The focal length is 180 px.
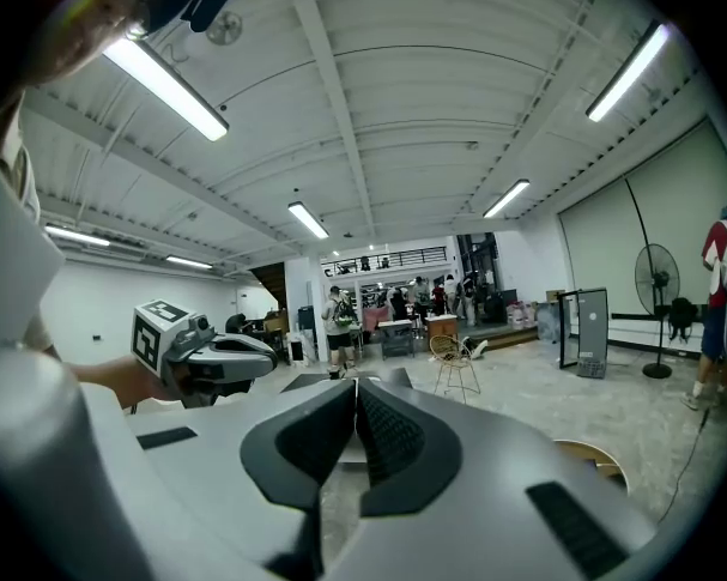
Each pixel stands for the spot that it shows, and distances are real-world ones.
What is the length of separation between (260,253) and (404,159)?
4090mm

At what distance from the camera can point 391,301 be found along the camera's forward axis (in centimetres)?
513.5

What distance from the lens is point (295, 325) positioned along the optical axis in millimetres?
4483

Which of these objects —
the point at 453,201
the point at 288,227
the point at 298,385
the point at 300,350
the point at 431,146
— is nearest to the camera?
the point at 298,385

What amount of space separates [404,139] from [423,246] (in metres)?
4.331

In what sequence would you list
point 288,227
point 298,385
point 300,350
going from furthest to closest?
point 300,350 → point 288,227 → point 298,385

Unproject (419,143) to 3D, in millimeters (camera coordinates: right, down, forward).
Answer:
(625, -1626, 1617)

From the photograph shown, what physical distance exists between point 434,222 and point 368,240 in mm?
1624

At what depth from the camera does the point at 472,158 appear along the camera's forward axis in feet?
5.960

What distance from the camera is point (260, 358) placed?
0.195 metres

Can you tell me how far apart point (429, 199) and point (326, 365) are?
388.9cm

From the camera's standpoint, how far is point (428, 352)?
3.895 metres

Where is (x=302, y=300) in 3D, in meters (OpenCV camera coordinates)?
(-1.696, 0.268, 4.863)

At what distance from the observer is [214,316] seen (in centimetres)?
454.2

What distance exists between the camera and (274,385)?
110.77 inches

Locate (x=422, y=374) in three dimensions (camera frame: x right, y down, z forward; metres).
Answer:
(0.978, 1.400, 2.784)

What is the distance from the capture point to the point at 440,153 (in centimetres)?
178.0

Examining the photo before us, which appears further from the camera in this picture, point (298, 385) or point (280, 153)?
point (280, 153)

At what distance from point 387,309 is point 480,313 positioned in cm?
292.2

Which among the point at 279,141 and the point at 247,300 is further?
the point at 247,300

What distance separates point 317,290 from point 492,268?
19.762 ft

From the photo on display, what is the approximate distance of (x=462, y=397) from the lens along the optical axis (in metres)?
1.850

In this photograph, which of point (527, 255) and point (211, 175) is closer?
point (211, 175)
